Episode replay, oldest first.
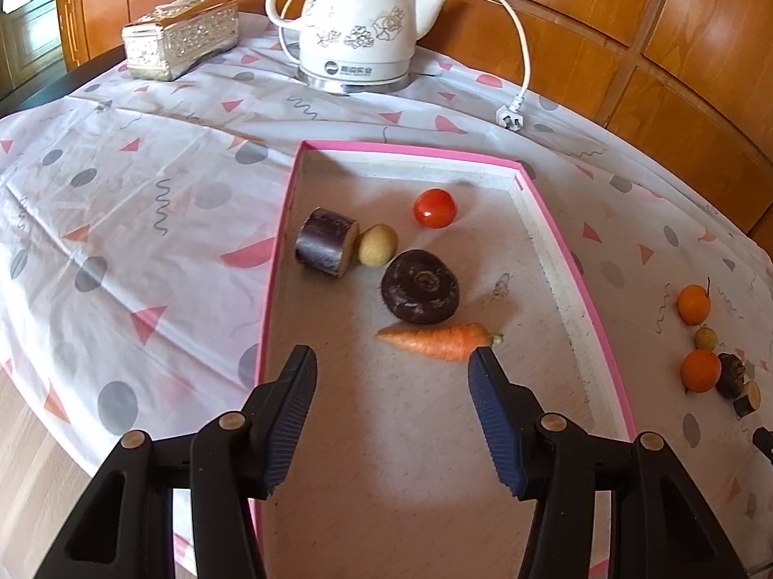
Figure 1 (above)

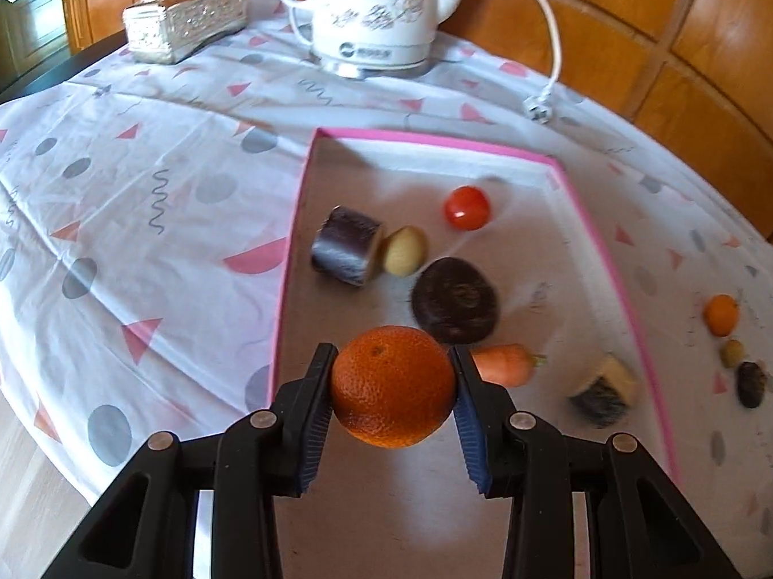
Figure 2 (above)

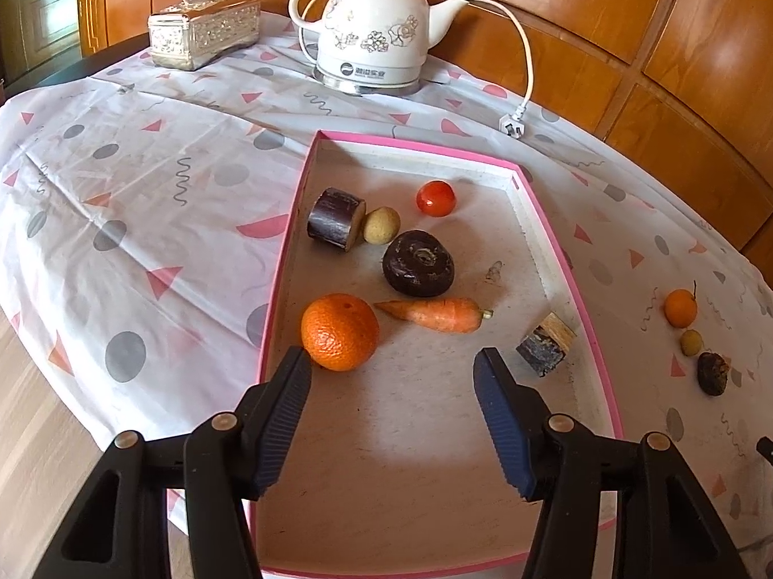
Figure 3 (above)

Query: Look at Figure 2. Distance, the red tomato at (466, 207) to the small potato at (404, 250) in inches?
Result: 2.2 inches
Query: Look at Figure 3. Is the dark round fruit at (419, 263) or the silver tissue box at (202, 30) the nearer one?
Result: the dark round fruit
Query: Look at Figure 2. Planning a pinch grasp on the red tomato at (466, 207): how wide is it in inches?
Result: 1.2 inches
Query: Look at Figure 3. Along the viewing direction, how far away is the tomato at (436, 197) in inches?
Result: 10.0 inches
